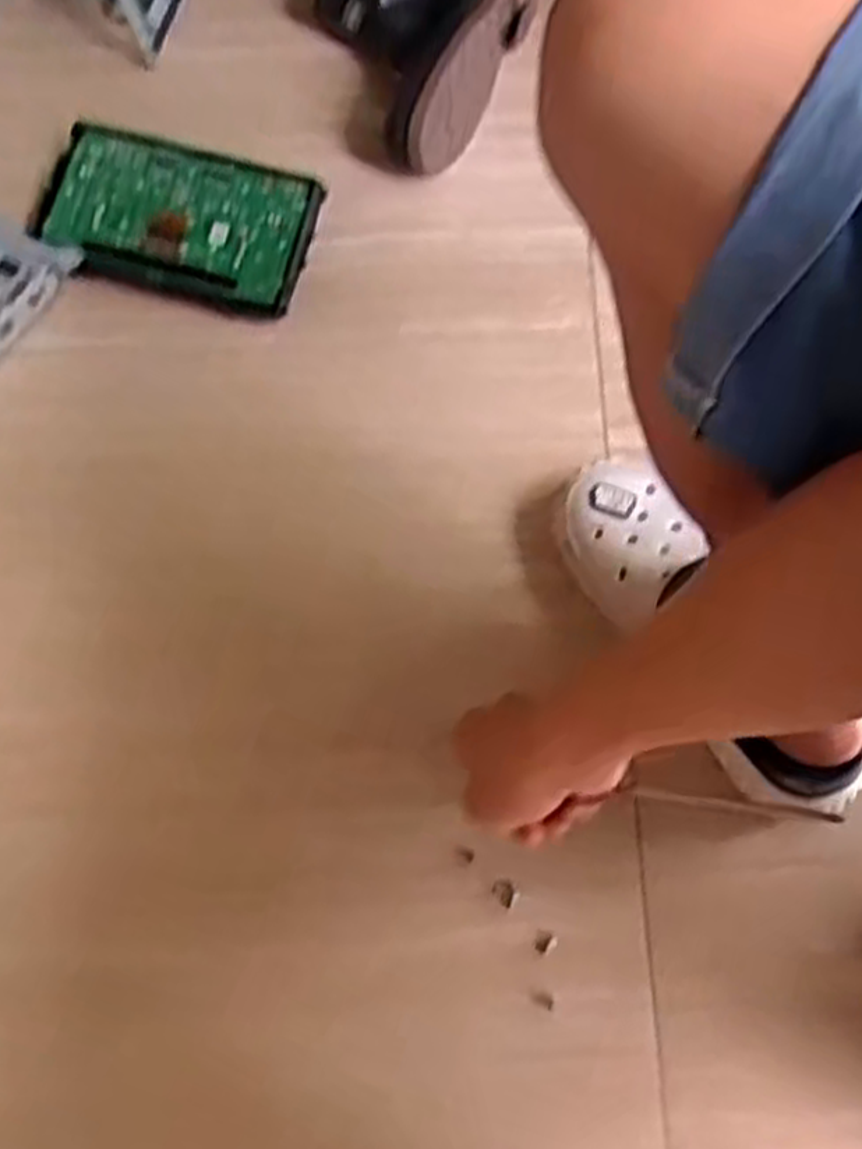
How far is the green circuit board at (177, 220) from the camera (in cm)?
83.2
